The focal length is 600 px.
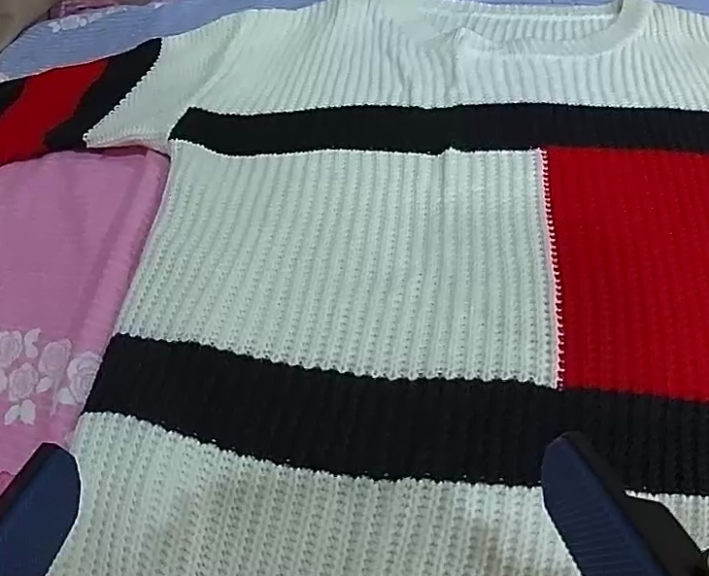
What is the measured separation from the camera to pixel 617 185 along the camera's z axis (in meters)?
0.32

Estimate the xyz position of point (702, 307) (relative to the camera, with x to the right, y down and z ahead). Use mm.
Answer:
(174, 10, 263)

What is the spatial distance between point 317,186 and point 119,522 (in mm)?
209

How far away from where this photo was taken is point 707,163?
0.32 m

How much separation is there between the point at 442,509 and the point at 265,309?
12.8 centimetres

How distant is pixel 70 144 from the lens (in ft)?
1.34

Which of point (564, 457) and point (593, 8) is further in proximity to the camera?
point (593, 8)

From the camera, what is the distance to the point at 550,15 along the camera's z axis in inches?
17.67

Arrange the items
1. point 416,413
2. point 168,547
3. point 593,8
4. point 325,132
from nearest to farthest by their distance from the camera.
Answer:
1. point 168,547
2. point 416,413
3. point 325,132
4. point 593,8

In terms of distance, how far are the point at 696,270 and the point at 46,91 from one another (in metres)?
0.53

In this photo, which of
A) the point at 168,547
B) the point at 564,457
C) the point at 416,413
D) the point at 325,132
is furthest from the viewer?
the point at 325,132

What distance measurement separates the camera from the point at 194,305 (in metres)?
0.29

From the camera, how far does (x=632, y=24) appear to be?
0.42m

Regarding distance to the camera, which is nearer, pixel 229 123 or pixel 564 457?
pixel 564 457

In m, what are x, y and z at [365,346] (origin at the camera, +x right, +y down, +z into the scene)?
(0.005, 0.027, 0.274)

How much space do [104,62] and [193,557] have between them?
44.5cm

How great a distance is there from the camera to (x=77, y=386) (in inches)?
10.94

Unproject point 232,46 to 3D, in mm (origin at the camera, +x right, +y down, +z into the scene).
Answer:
(-96, -196, 452)

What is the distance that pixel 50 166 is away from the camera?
40.5cm

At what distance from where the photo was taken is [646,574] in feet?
0.24

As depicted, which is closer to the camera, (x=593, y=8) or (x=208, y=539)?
(x=208, y=539)

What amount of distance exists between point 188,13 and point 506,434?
50.0 cm

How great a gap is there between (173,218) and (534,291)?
0.20 m
